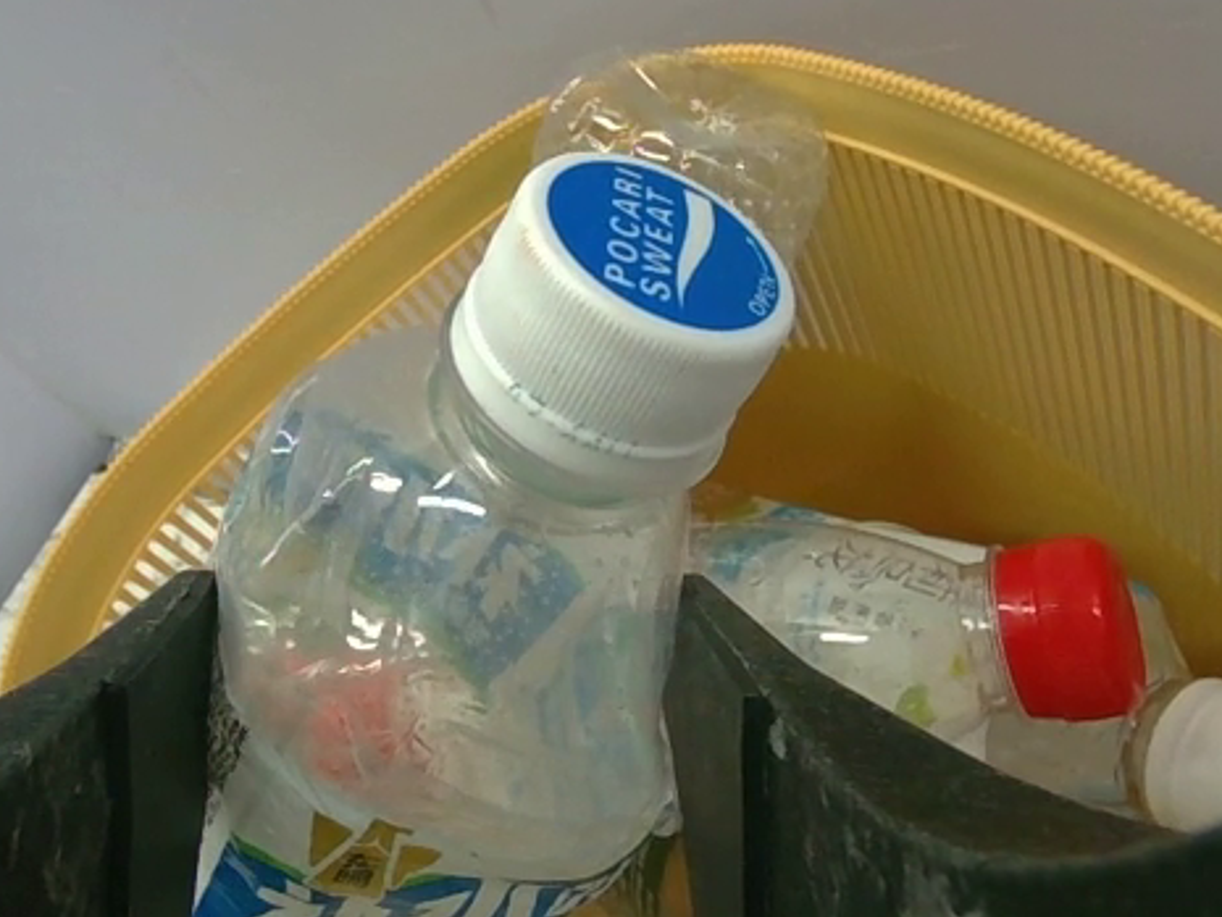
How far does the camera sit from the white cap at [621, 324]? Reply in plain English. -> From the lens, the white cap at [621, 324] is about 12.0 cm away.
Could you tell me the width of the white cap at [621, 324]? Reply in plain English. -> Edge to edge, the white cap at [621, 324] spans 3.3 cm.
